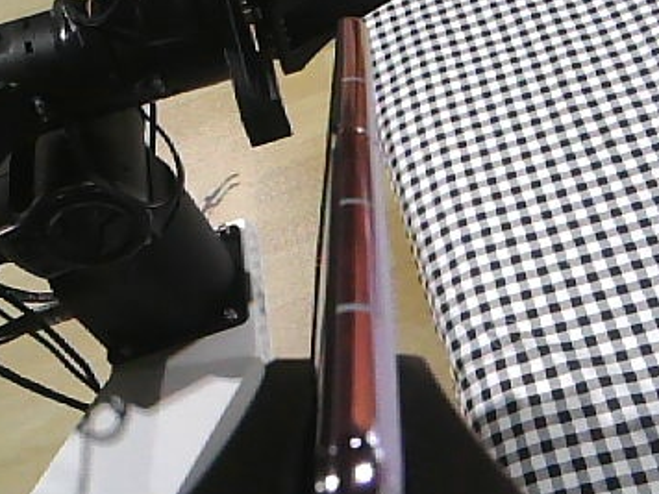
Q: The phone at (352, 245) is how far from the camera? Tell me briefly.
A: Close to 0.120 m.
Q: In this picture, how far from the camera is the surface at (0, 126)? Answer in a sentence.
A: It's about 0.433 m away.
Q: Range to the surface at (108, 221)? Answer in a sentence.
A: The camera is 0.461 m from the surface at (108, 221).
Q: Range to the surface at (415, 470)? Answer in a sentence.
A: The depth is 0.090 m.
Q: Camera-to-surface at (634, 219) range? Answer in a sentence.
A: Its depth is about 0.853 m.
